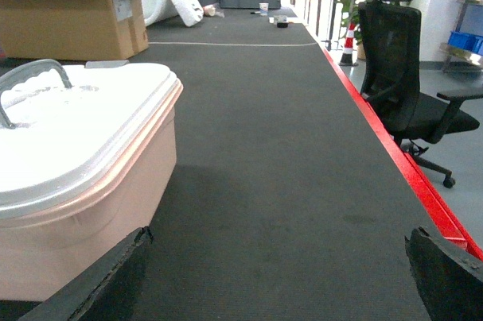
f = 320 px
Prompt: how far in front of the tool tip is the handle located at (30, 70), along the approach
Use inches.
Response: 10.3 in

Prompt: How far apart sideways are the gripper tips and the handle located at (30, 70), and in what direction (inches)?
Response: left 9.6 in

